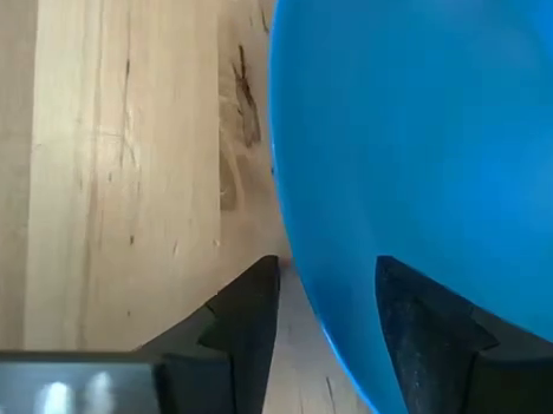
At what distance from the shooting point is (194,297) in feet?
0.306

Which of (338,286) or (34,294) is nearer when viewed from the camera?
(34,294)

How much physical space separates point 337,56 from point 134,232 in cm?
7.8

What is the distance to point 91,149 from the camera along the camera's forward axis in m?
0.086

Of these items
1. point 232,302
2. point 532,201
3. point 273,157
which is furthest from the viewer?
point 532,201

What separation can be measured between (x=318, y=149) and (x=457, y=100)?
0.072 m

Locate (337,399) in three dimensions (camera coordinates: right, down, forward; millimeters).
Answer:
(18, 56, 109)

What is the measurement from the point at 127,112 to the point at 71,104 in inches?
0.44

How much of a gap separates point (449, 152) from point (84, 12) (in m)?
0.123

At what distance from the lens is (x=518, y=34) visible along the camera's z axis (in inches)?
6.51

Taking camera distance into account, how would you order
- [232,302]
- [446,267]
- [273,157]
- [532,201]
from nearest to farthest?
[232,302], [273,157], [446,267], [532,201]

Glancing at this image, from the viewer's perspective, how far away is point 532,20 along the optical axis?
0.554 ft

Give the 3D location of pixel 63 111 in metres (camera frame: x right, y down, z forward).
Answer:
(-0.046, -0.021, 0.084)

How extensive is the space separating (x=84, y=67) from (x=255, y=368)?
0.244 ft

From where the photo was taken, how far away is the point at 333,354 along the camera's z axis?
0.110m

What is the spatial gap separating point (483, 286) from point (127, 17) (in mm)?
145

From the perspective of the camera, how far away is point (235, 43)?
0.342ft

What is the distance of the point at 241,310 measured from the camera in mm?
72

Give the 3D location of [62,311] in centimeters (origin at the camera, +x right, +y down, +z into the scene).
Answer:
(-4.4, 2.2, 8.1)

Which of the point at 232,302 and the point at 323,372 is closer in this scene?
the point at 232,302

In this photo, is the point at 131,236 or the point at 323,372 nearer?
the point at 131,236

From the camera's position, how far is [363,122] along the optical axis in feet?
0.399

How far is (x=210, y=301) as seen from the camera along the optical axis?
3.00 inches
